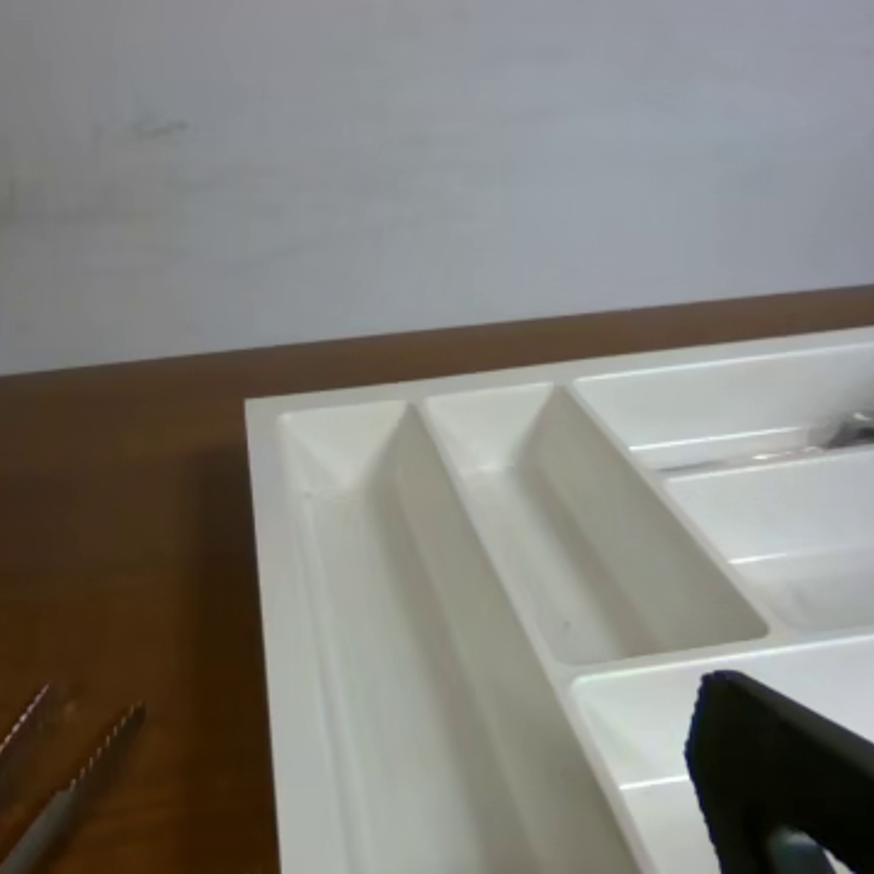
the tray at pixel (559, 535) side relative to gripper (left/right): right
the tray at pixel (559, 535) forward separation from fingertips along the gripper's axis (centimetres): 26
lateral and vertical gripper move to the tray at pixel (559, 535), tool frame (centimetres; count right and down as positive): 12, 14
